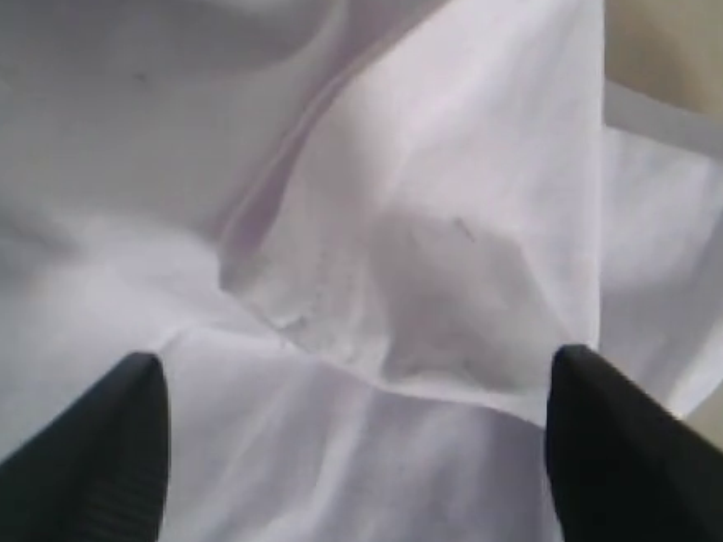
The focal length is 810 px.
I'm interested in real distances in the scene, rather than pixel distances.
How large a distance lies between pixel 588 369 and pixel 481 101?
74mm

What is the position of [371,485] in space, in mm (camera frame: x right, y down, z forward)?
(2, 42, 168)

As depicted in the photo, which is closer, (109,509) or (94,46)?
(109,509)

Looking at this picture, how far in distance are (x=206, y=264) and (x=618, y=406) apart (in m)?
0.082

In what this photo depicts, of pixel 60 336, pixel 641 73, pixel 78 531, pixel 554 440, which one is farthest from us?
pixel 641 73

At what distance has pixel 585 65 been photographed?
167mm

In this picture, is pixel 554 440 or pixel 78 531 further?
pixel 554 440

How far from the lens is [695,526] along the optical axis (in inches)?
3.05

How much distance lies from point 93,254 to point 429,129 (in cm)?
6.9

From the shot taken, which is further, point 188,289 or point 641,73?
point 641,73

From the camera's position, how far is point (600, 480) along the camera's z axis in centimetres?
10.2

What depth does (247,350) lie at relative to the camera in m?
0.164

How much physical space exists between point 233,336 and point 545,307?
6.4 centimetres

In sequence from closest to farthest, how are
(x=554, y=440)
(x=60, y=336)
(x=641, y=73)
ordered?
1. (x=554, y=440)
2. (x=60, y=336)
3. (x=641, y=73)

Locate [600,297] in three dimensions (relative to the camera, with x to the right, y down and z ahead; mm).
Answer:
(52, 6, 178)

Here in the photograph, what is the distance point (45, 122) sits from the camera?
156 mm

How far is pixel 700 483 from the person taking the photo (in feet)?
0.274

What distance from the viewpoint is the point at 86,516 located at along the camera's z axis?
84 millimetres

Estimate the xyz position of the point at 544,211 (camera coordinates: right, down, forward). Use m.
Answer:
(0.039, -0.013, 0.171)

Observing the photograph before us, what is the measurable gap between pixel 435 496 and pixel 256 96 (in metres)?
0.088

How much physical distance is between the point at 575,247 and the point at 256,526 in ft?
0.277

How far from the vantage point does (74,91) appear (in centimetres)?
15.9

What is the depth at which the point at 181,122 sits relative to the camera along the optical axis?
0.157m
